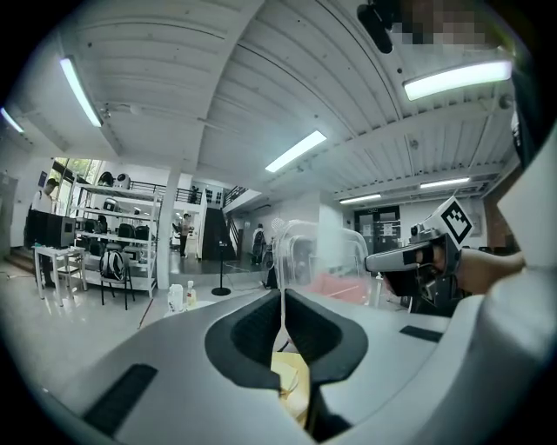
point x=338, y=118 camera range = 1.4m
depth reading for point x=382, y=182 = 3.0m
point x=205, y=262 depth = 3.9m
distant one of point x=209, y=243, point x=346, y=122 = Point x=209, y=243
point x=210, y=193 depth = 6.2m
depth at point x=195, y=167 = 2.6m
